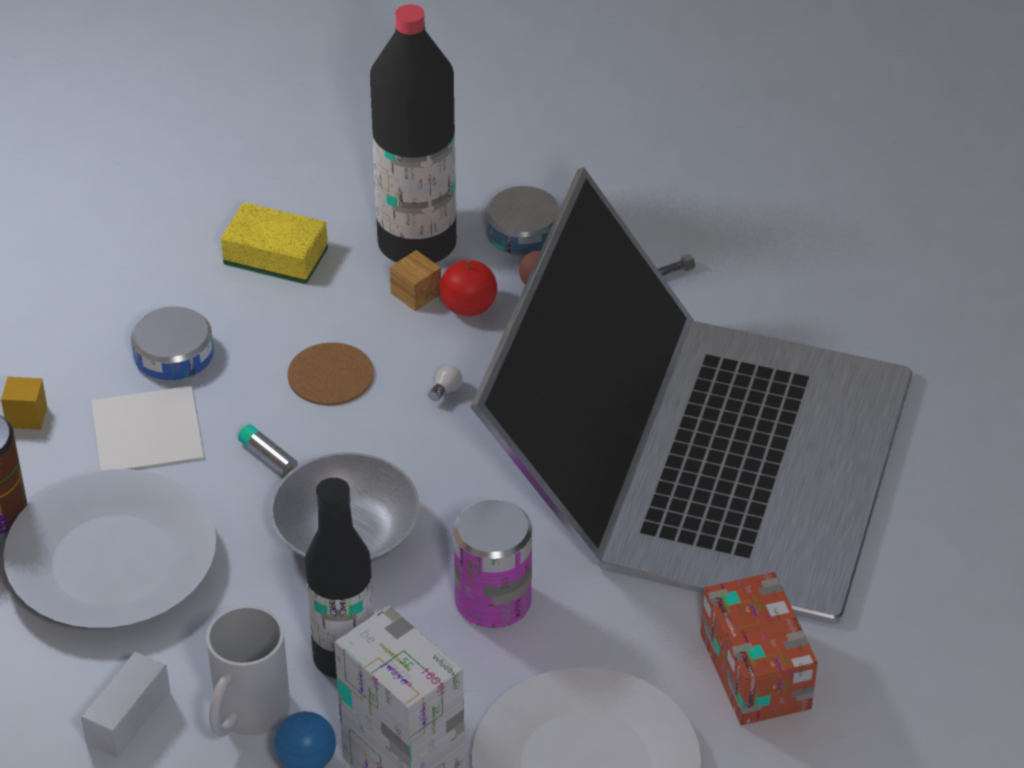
- What's the camera's distance to the box @ (x=758, y=648)?
a) 2.39 m
b) 4.76 m
c) 18.95 m
d) 9.50 m
- a
- At what distance from the camera does the can @ (x=520, y=219) appear?
a) 1.56 m
b) 2.86 m
- b
- Camera distance of the surface at (x=251, y=683)?
a) 2.35 m
b) 9.01 m
c) 3.68 m
d) 5.76 m
- a
- Depth of the surface at (x=555, y=345) from the viewer?
a) 1.27 m
b) 2.56 m
c) 5.15 m
d) 0.63 m
- b
- depth from camera for the laptop @ (x=685, y=424)
a) 1.87 m
b) 1.31 m
c) 0.92 m
d) 2.67 m
- d
